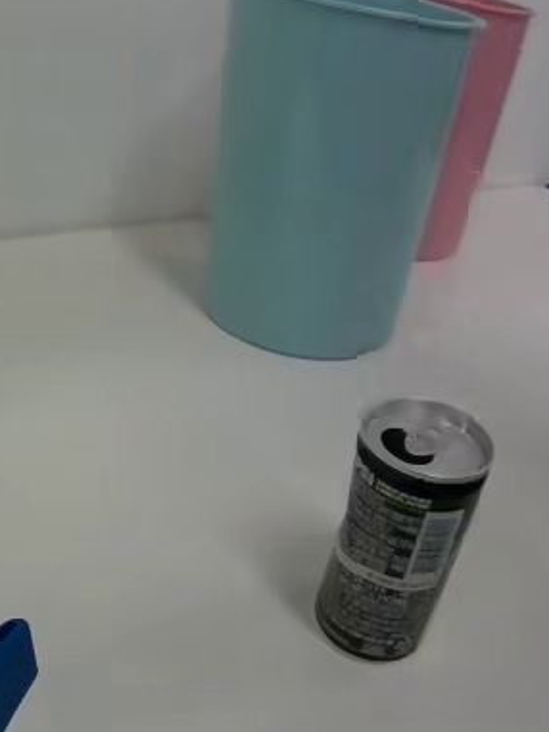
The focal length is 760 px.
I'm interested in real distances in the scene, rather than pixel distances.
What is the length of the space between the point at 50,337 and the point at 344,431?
0.21 metres

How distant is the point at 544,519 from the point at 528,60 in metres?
0.70

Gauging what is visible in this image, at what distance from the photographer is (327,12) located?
421 millimetres

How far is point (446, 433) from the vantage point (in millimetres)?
287

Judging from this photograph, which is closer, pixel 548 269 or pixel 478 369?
pixel 478 369

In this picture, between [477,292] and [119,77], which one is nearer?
[119,77]

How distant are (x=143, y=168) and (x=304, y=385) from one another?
0.951 ft

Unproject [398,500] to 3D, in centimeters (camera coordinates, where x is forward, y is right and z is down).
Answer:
(26.9, 4.5, 4.9)

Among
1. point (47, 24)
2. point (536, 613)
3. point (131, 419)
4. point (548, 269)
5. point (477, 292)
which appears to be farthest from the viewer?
point (548, 269)

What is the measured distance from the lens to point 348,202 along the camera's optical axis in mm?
478

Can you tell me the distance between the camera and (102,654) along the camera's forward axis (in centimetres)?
29.8

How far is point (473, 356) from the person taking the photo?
0.57 meters

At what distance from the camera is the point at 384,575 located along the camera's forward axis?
0.29 meters

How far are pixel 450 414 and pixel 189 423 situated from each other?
0.636 feet

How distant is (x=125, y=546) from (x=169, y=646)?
6.3 centimetres

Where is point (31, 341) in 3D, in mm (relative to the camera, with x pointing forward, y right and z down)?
(503, -157, -15)

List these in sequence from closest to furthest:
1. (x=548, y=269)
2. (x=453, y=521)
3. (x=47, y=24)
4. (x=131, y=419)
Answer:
(x=453, y=521)
(x=131, y=419)
(x=47, y=24)
(x=548, y=269)

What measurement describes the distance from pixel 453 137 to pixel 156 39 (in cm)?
26.4

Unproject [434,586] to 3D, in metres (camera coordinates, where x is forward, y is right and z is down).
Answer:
(0.292, 0.064, 0.088)

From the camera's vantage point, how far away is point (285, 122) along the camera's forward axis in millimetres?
459

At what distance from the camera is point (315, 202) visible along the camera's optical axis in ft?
1.57

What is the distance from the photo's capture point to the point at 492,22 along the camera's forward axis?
2.046 ft
